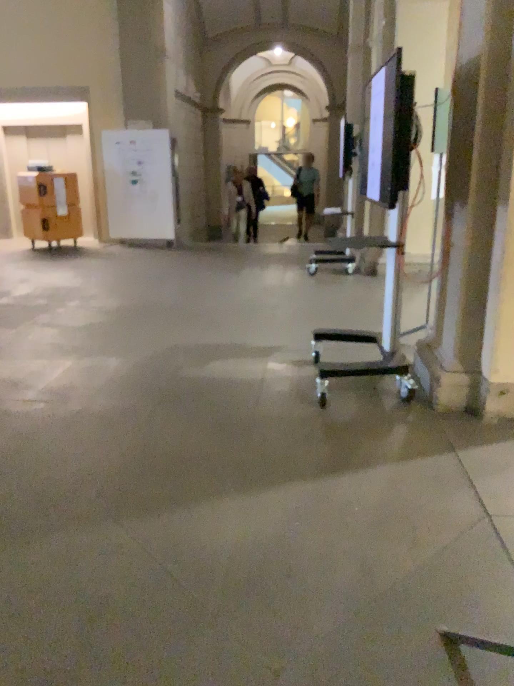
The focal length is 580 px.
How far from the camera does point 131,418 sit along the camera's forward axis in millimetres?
3209

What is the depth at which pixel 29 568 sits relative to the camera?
1999 mm

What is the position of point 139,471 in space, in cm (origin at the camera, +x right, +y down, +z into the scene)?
(-54, 62, 264)

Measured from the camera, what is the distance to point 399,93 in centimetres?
271

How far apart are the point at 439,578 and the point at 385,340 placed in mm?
1838

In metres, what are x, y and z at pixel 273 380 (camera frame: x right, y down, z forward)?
(0.11, 0.29, 3.76)

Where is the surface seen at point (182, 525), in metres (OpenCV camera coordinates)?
(-0.29, 0.74, 2.24)

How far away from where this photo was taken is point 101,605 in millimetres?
1822

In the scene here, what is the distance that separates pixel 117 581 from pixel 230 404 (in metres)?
1.55

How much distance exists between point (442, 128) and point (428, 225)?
818mm

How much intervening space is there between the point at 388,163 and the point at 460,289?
0.83m

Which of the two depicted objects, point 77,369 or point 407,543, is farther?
point 77,369

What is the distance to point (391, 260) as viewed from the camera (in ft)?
11.5

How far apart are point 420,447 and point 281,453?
0.69 m

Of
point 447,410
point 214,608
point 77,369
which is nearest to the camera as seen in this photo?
point 214,608

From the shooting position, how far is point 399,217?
3326mm

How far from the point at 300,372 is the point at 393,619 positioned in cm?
223

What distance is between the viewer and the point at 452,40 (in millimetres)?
3203

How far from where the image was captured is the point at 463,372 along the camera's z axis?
10.5 ft

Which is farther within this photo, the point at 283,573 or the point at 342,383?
the point at 342,383

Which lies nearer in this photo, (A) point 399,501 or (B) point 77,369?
(A) point 399,501

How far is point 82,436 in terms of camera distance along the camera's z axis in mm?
2986

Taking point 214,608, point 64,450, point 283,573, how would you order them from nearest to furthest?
point 214,608 < point 283,573 < point 64,450
